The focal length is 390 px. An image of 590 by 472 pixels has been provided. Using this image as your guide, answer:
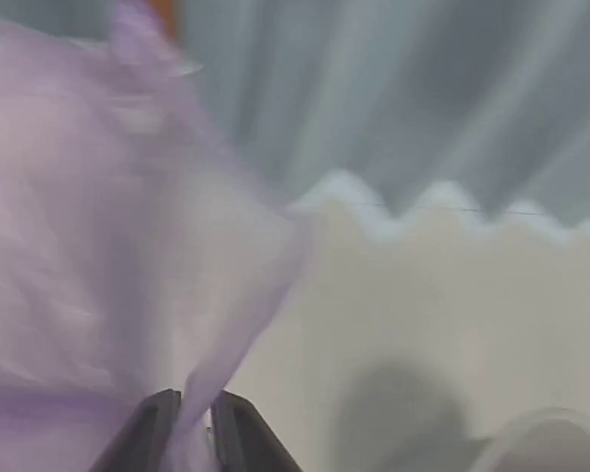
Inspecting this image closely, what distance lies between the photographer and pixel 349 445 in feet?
1.652

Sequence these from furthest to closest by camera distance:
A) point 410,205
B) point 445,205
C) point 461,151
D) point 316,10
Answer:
1. point 445,205
2. point 410,205
3. point 461,151
4. point 316,10

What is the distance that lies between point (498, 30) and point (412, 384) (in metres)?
0.466

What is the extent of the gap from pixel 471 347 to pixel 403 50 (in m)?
0.454

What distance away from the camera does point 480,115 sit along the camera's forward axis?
0.445 m

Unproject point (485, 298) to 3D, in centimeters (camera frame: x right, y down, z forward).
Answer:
(33.0, 10.9, 66.8)

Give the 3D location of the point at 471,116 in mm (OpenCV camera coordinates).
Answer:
(217, -137, 457)

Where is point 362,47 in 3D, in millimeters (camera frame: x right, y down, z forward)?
(72, -180, 360)

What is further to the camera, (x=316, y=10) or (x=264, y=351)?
(x=264, y=351)

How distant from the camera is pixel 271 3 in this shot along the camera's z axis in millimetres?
368

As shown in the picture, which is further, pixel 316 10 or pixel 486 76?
pixel 486 76

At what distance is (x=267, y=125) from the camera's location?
48.6 centimetres

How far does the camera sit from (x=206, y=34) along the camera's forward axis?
0.347 metres

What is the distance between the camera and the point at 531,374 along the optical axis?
2.040ft

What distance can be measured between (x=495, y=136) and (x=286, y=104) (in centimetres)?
37.8

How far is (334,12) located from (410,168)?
293mm

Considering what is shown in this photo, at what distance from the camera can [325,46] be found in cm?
35.3

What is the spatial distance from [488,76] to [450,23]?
72mm

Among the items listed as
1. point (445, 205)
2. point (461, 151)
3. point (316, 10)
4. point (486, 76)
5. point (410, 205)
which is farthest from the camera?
point (445, 205)

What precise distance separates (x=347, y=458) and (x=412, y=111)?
1.510 ft

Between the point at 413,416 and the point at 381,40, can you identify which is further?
the point at 413,416

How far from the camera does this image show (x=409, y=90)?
495mm

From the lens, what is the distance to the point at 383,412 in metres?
0.537
